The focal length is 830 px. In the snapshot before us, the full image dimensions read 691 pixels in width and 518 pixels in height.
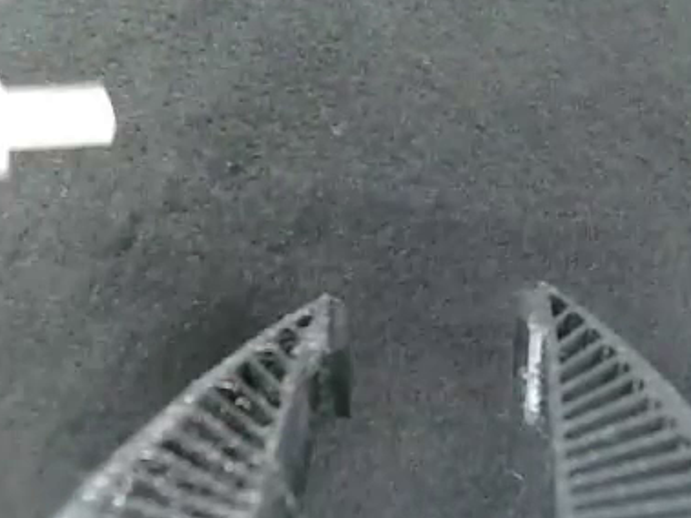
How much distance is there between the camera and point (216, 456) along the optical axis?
3.93 inches

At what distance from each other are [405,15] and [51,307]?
11.3cm

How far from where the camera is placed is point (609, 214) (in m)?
0.192

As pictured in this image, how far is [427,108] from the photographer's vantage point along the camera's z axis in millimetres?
203

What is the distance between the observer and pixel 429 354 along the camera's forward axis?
0.582ft

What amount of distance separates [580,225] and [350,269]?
0.055 metres

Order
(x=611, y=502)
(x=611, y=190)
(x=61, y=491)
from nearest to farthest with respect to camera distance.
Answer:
(x=611, y=502)
(x=61, y=491)
(x=611, y=190)

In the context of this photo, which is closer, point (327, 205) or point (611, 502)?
point (611, 502)

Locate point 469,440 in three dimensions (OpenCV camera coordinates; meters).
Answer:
(0.025, 0.037, 0.170)

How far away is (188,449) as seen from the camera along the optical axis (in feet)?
0.332

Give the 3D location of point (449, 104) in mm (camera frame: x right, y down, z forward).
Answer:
(26, -39, 204)

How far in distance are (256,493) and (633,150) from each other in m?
0.142

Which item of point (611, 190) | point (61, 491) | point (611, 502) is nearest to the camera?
point (611, 502)

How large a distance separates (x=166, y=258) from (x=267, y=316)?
2.6 centimetres

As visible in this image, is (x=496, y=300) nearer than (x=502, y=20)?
Yes

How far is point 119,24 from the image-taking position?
21.2 centimetres

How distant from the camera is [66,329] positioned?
0.588 ft

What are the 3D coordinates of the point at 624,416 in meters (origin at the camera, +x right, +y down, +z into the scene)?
(0.035, 0.020, 0.104)

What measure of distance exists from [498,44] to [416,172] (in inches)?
1.79

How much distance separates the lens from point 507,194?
19.4 centimetres

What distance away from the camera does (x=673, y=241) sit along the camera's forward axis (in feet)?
0.620

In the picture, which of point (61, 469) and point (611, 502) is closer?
point (611, 502)

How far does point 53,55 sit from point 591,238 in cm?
13.8
